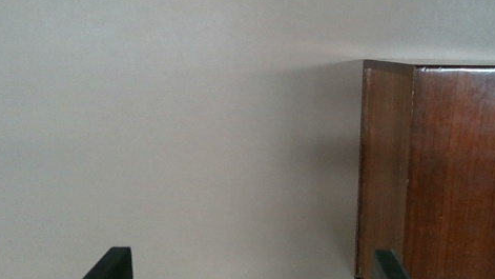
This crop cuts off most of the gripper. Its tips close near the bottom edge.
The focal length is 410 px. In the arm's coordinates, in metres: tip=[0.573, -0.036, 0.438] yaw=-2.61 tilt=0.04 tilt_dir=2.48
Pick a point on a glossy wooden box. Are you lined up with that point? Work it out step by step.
Glossy wooden box: at (486, 161)
Where the gripper would land: (266, 120)
Gap right in the image: about 0.220 m
Gap up in the image: about -0.017 m
Image right, in the arm's axes = (cos(yaw), sin(yaw)) = (cos(-2.61), sin(-2.61)) = (-0.862, -0.507)
Image up, in the arm's axes = (-sin(yaw), cos(yaw)) = (0.507, -0.862)
Move = gap right * image right + gap up * image up = 0.220 * (-0.862, -0.507) + (-0.017) * (0.507, -0.862) = (-0.198, -0.097) m
Target = tip + move = (0.573, -0.036) + (-0.198, -0.097) = (0.375, -0.133) m
Distance to move = sqrt((-0.198)^2 + (-0.097)^2) = 0.220 m
Lined up (within 0.02 m)? 0.220 >= 0.02, so no
